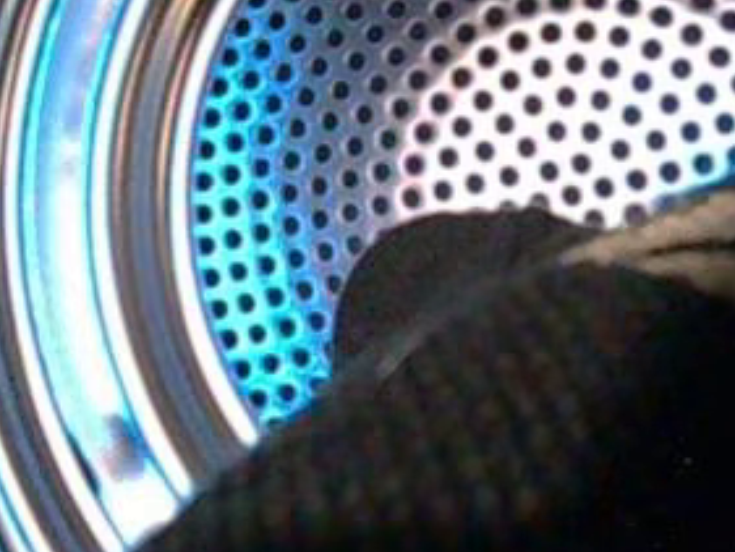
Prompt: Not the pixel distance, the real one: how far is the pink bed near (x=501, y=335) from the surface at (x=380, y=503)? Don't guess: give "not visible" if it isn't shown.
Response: not visible

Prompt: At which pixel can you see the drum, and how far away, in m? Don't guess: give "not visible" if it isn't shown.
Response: (x=589, y=43), 0.405 metres

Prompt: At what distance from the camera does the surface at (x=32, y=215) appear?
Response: Roughly 0.443 metres.

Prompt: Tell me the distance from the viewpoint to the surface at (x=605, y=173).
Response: Roughly 0.417 metres.

